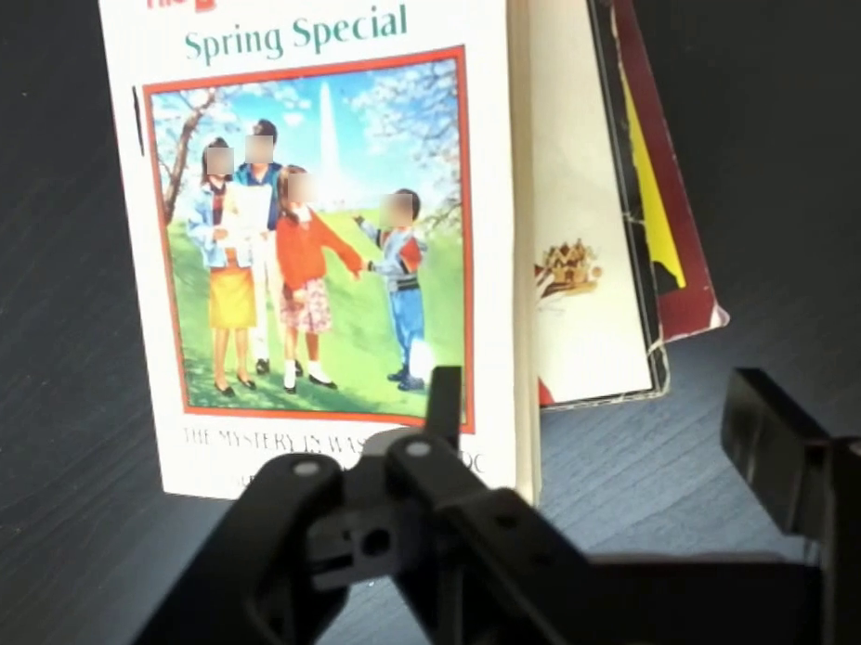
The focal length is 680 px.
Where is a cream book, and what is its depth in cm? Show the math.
Position in the image: (328, 191)
Endpoints: (133, 254), (533, 246)
Span in the image = sqrt((533 - 133)**2 + (254 - 246)**2) = 400 px
Physical span ~ 14.8 cm
Depth = focal length * physical span / span in the image = 680 * 14.8 / 400 = 25.2 cm
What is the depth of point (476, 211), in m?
0.222
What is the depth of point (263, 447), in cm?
25.3
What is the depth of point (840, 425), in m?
0.244
